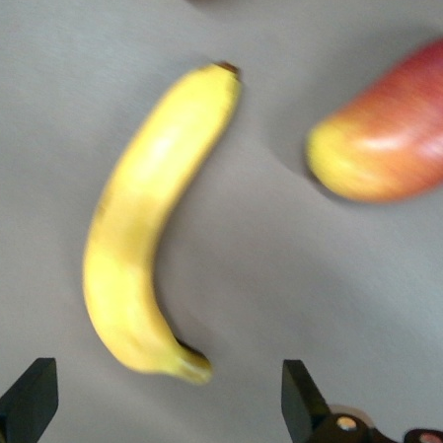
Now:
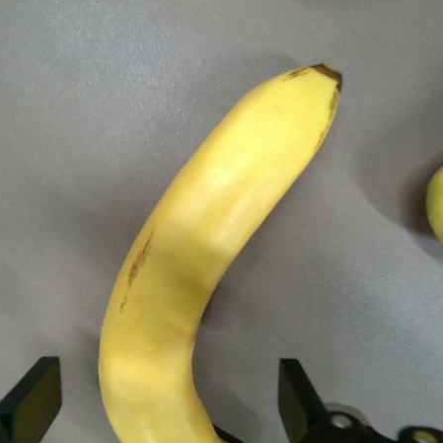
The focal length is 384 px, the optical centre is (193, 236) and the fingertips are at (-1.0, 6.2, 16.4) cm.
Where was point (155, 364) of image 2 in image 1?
[122, 278]
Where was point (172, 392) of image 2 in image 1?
[134, 298]
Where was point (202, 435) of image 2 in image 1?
[163, 338]
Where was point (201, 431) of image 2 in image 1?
[162, 335]
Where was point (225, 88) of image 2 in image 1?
[164, 82]
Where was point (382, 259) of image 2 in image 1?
[289, 201]
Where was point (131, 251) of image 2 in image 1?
[100, 201]
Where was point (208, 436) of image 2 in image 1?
[168, 339]
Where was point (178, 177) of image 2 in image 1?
[126, 150]
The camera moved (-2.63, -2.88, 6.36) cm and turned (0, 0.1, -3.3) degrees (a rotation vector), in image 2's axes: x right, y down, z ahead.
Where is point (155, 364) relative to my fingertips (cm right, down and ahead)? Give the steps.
Match in image 1: (122, 278)
Lens distortion: small
Without the rotation = (122, 278) rotated by (0, -0.1, 3.3) degrees = (119, 274)
Parallax in y = 274 − 364 = -90 px
Pixels from centre = 274 − 236 = 38 px
Depth = (focal length × move down − pixels from centre × move ahead) ÷ parallax = (384 × (-2.88) − 38 × 6.36) ÷ (-90) = (-1105.92 − 241.68) ÷ (-90) = -1347.6 ÷ (-90) = 15.0 cm
Right of the camera = (x − centre x) × depth ÷ focal length = (155 − 193) × 15.0 ÷ 384 = -1.5 cm
Down from the camera = (y − centre y) × depth ÷ focal length = (364 − 236) × 15.0 ÷ 384 = 5.0 cm
From the fingertips = (right, down, depth) − fingertips = (-1.5, 5.0, 15.0) − (-1.0, 6.2, 16.4) = (-0.5, -1.2, -1.4) cm
Between the fingers? maybe
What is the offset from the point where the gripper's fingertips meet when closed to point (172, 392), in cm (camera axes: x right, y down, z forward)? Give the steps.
Match in image 1: (134, 298)
Lens distortion: small
Without the rotation = (134, 298) rotated by (0, -0.1, 3.3) degrees = (130, 294)
Parallax in y = 294 − 392 = -98 px
Pixels from centre = 294 − 236 = 58 px
Depth = (focal length × move down − pixels from centre × move ahead) ÷ parallax = (384 × (-2.88) − 58 × 6.36) ÷ (-98) = (-1105.92 − 368.88) ÷ (-98) = -1474.8 ÷ (-98) = 15.0 cm
Right of the camera = (x − centre x) × depth ÷ focal length = (172 − 193) × 15.0 ÷ 384 = -0.8 cm
Down from the camera = (y − centre y) × depth ÷ focal length = (392 − 236) × 15.0 ÷ 384 = 6.1 cm
From the fingertips = (right, down, depth) − fingertips = (-0.8, 6.1, 15.0) − (-1.0, 6.2, 16.4) = (0.2, -0.1, -1.4) cm
Between the fingers? yes
